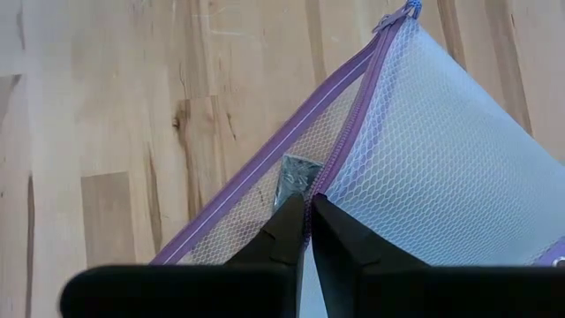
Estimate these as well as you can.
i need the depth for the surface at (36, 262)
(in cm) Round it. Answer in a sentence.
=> The camera is separated from the surface at (36, 262) by 25 centimeters.
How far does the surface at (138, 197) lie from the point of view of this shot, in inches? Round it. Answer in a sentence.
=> Looking through the camera, the surface at (138, 197) is about 10 inches away.
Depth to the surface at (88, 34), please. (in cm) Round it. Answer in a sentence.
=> The z-distance from the camera to the surface at (88, 34) is 26 centimeters.
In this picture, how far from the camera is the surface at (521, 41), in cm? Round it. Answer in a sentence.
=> Relative to the camera, the surface at (521, 41) sits at a depth of 24 centimeters.
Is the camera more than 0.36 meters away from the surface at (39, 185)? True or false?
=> False.
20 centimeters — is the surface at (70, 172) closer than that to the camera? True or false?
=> False.
